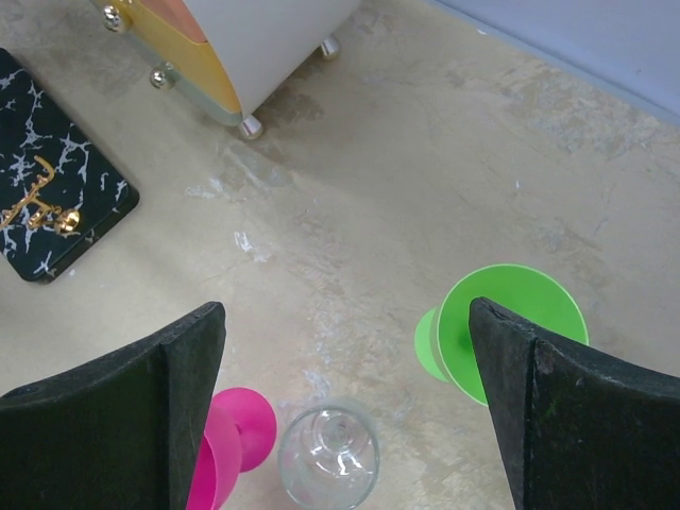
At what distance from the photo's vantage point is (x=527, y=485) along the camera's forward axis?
0.336ft

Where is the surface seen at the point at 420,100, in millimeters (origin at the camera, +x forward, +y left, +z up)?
(452, -79, 174)

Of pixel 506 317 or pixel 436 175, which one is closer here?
pixel 506 317

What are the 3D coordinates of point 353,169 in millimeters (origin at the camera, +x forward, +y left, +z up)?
(438, -6, 95)

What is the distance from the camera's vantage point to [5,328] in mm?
421

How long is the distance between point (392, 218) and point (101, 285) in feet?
1.006

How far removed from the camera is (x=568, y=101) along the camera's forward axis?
0.442 metres

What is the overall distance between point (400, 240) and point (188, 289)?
0.218 metres

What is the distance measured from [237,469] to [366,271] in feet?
0.704

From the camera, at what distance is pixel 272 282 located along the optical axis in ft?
1.366

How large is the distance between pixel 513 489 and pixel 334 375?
291mm

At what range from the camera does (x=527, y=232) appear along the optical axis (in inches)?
16.26

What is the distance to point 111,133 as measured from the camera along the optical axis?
46.3 cm

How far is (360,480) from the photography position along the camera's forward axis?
0.902 ft

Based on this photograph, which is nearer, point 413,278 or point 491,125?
point 413,278

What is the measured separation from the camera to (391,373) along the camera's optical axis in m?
0.391

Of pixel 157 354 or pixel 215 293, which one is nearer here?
pixel 157 354

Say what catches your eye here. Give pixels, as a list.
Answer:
- clear glass (327, 468)
